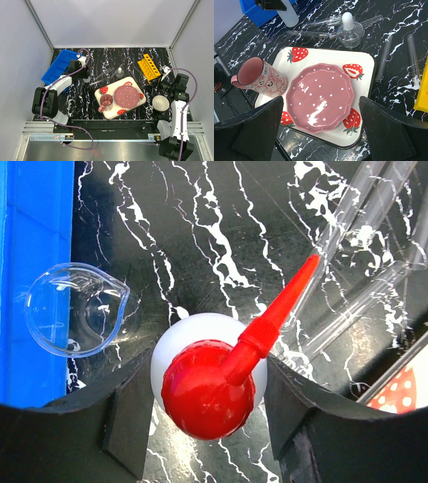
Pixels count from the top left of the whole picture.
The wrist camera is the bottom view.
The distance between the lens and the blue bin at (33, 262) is 159 mm.
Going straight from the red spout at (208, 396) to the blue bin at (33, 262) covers 145 mm.
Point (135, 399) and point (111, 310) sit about 141 mm from each other.
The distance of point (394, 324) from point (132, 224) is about 255 mm.
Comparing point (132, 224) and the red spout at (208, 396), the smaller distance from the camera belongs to the red spout at (208, 396).
